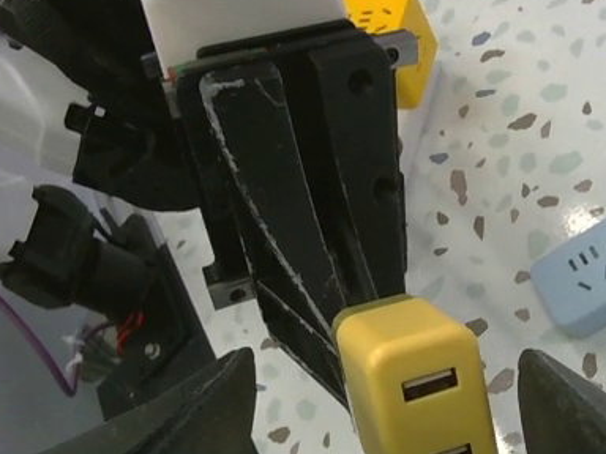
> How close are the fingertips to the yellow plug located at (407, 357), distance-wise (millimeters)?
23 mm
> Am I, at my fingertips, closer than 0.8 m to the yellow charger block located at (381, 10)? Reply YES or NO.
YES
